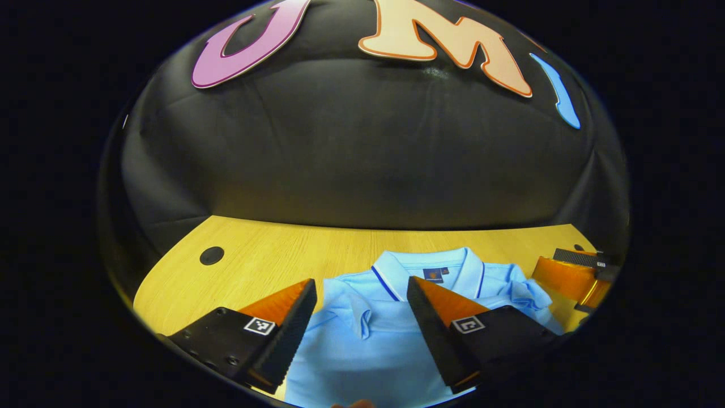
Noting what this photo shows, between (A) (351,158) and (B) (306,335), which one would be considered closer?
(B) (306,335)

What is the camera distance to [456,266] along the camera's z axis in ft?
0.707

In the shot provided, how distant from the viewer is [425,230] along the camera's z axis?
31.7 centimetres

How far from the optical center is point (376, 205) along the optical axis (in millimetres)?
285

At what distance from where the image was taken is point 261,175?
258mm

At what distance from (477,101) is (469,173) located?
132mm

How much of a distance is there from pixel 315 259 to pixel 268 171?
17.0 centimetres

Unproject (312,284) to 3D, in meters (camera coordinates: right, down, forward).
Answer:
(-0.041, 0.072, 0.135)

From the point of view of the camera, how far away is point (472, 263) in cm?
21.0

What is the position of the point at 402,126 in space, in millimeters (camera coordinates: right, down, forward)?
(53, -121, 211)

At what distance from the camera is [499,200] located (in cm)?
27.0

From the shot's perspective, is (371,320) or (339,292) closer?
(371,320)

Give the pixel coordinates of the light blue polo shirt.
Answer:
[368, 345]

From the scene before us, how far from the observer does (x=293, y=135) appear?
221 millimetres

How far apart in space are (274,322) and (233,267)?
0.698 ft

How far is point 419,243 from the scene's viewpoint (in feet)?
0.939

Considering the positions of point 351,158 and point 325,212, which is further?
point 325,212

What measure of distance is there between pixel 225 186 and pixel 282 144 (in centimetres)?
16.1

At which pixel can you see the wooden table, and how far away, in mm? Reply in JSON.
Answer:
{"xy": [272, 255], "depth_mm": 251}
